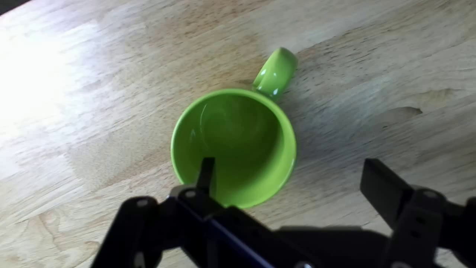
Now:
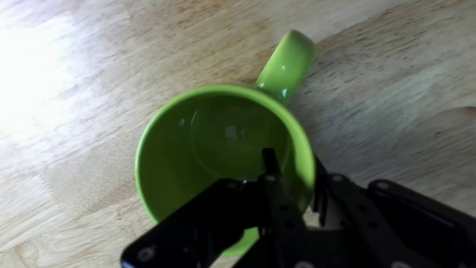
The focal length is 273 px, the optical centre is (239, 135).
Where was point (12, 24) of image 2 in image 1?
[46, 28]
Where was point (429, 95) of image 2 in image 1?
[379, 97]
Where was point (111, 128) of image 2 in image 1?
[127, 116]
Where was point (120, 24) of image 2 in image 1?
[137, 32]
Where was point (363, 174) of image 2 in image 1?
[328, 157]
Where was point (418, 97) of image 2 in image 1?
[370, 99]
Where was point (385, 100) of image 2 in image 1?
[346, 100]
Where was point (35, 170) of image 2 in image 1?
[60, 150]
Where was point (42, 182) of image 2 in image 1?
[66, 160]
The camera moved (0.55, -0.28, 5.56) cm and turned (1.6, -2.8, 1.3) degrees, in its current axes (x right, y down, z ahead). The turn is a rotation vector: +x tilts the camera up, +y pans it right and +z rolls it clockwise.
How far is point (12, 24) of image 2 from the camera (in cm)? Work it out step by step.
In image 1: (46, 28)
Lens distortion: small
Corrected for the turn = (46, 28) rotated by (-1.6, 2.8, -1.3) degrees = (65, 44)
Parallax in x = 65 - 12 = 53 px
Pixels from centre = 65 - 239 = -174 px
Depth = (focal length * move right - pixels from centre * move ahead) / parallax = (273 * 0.55 - (-174) * 5.56) / 53 = (150.15 - (-967.44)) / 53 = 1117.59 / 53 = 21.1 cm
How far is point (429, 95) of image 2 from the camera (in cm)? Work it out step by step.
In image 1: (379, 97)
Lens distortion: small
Corrected for the turn = (379, 97) rotated by (-1.6, 2.8, -1.3) degrees = (395, 100)
Parallax in x = 395 - 429 = -34 px
Pixels from centre = 395 - 239 = 156 px
Depth = (focal length * move right - pixels from centre * move ahead) / parallax = (273 * 0.55 - 156 * 5.56) / (-34) = (150.15 - 867.36) / (-34) = -717.21 / (-34) = 21.1 cm
